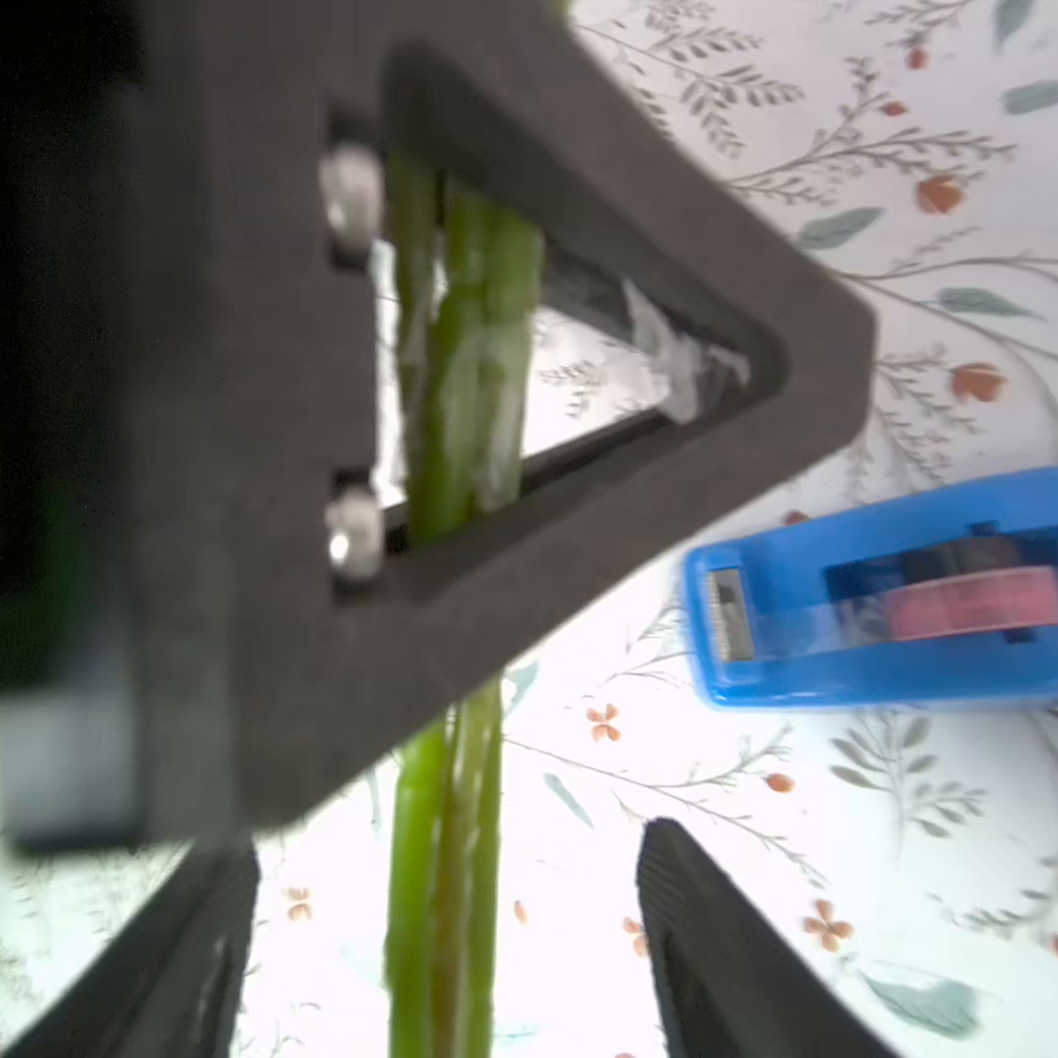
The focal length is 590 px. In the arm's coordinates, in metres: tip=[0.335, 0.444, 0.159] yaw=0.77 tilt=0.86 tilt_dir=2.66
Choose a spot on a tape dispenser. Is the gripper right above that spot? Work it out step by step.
Tape dispenser: pixel (956, 587)
Spot straight below the gripper: (451, 855)
Offset right in the picture ~ 0.107 m
Offset up in the picture ~ 0.053 m
Picture right, in the arm's axes = (cos(yaw), sin(yaw)) = (cos(0.77), sin(0.77)) = (0.718, 0.696)
Picture up, in the arm's axes = (-sin(yaw), cos(yaw)) = (-0.696, 0.718)
Move = offset right * picture right + offset up * picture up = 0.107 * (0.718, 0.696) + 0.053 * (-0.696, 0.718) = (0.040, 0.113) m
Target = tip + move = (0.335, 0.444) + (0.040, 0.113) = (0.375, 0.557) m
Length of the move = sqrt(0.040**2 + 0.113**2) = 0.120 m
Lined up (within 0.02 m)? 0.120 >= 0.02, so no
